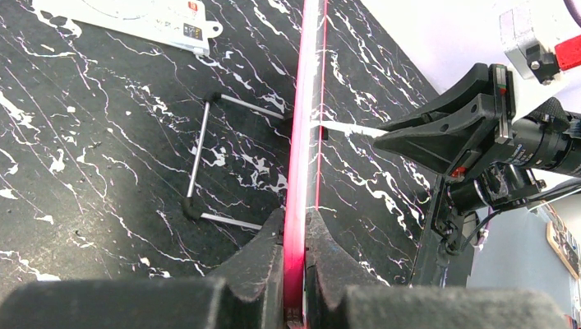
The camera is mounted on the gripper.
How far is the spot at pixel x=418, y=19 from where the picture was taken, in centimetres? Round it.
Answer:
around 74 cm
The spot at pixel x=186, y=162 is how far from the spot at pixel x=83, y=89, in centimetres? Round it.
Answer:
around 12 cm
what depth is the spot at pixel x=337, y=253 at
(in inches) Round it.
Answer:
around 4 in
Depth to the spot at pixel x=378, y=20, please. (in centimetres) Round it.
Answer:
around 75 cm
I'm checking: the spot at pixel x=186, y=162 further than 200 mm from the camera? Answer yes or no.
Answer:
yes
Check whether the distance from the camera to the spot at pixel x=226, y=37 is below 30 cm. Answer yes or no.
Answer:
no
